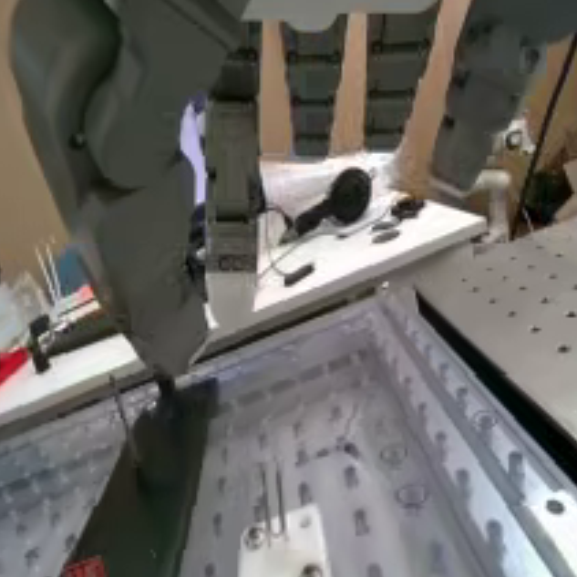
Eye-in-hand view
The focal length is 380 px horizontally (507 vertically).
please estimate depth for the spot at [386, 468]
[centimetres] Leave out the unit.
19.4
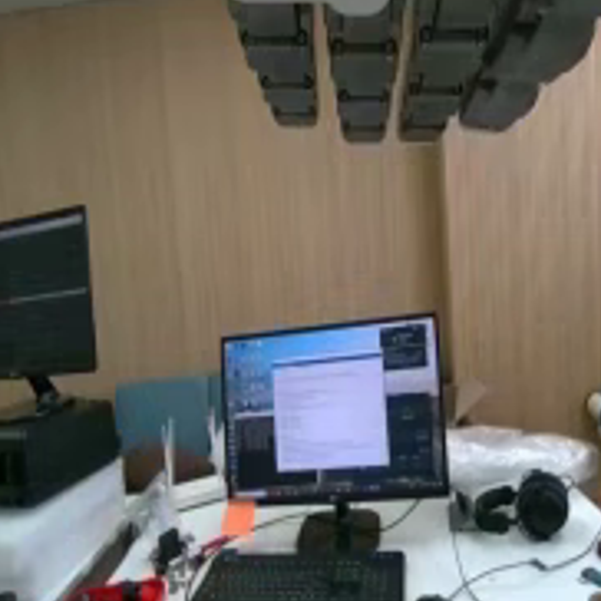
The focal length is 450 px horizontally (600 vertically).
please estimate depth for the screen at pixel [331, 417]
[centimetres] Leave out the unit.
107.8
